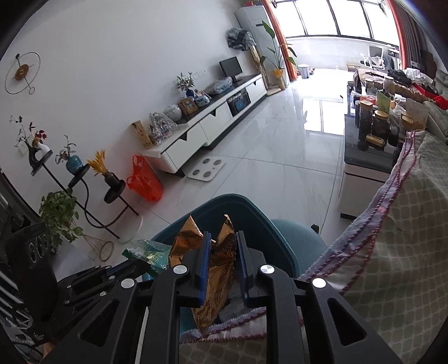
How much farther off is the spot at (301, 118) than the crinkled gold foil bag seen at (219, 269)? Use a full sentence.
Subtracting the depth of the crinkled gold foil bag seen at (219, 269) from that of the spot at (301, 118) gives 1.4 m.
From where the camera is, is the spot at (292, 215) the more distant one compared to the spot at (261, 97)?
no
The spot at (229, 58) or the spot at (336, 129), farther from camera? Use a full sentence.
When the spot at (229, 58) and the spot at (336, 129) are compared by camera distance, the farther is the spot at (229, 58).
Which is nearer in depth, the spot at (241, 59) or the spot at (125, 154)? Use a full sentence.
Of the spot at (241, 59) and the spot at (125, 154), nearest the camera position is the spot at (125, 154).
